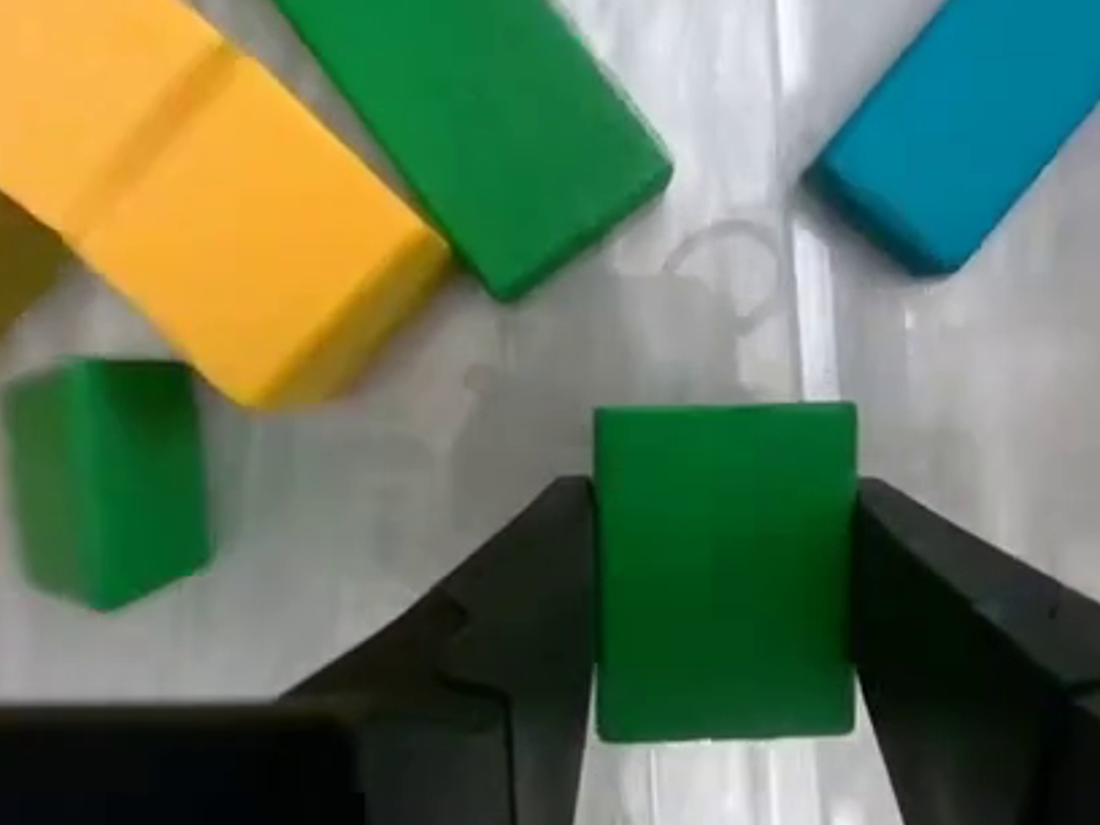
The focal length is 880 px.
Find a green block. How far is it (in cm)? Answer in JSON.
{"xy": [722, 480], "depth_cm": 9.8}
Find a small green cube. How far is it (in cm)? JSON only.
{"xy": [104, 447], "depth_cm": 10.8}
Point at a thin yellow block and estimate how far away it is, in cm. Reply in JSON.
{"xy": [260, 244], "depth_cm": 10.1}
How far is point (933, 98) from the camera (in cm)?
11.6
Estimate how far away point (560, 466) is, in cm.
12.9
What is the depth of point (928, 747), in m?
0.079
